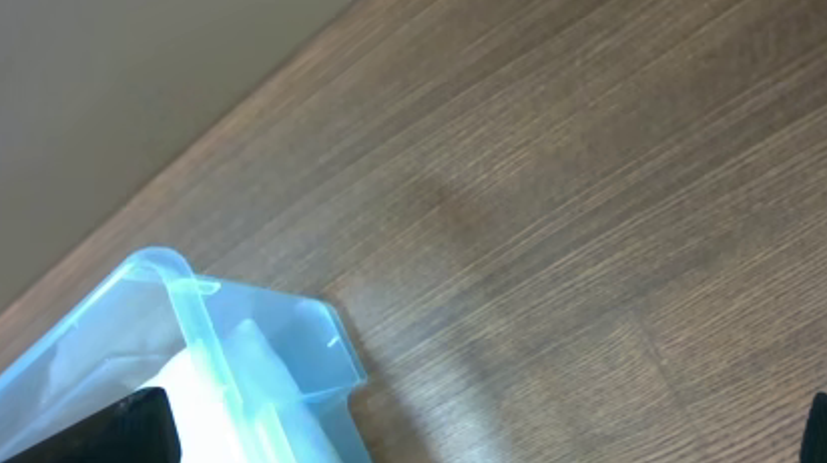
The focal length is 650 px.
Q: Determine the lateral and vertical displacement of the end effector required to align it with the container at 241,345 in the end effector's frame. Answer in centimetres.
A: Move 13cm left and 13cm down.
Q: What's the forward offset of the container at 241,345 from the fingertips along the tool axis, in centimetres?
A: Still 18cm.
